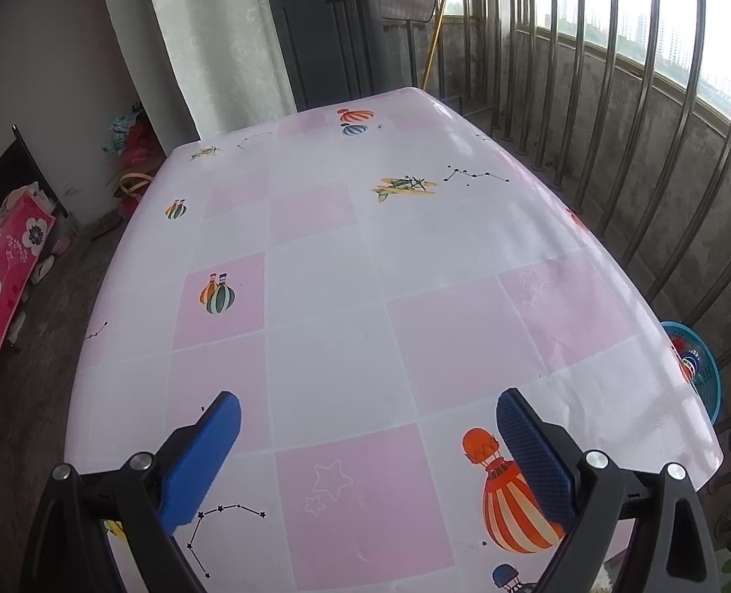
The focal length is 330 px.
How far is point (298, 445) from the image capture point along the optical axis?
19.2 centimetres

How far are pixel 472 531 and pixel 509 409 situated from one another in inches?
4.25

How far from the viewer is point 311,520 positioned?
160 millimetres

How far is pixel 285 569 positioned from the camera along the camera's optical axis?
0.458 feet

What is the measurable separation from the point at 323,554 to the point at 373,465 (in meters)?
0.066

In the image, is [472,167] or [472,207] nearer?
[472,207]

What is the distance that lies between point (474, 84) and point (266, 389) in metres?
1.842

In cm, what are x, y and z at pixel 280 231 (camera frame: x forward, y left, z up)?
(33.2, 9.0, 6.9)

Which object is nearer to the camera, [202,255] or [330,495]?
[330,495]

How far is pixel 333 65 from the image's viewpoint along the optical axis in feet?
2.823

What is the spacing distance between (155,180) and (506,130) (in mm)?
1489

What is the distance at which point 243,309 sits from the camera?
0.892 ft

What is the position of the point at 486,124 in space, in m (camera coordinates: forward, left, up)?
(1.283, -0.554, 0.803)

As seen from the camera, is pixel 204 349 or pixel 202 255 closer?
pixel 204 349

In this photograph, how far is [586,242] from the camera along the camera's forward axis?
10.35 inches

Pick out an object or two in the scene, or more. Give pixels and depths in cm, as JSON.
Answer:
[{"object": "table", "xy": [347, 308], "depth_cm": 25.7}, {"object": "dark cabinet", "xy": [331, 43], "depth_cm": 79.9}]

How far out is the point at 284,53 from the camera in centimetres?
79.7

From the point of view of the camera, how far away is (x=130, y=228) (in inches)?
15.99
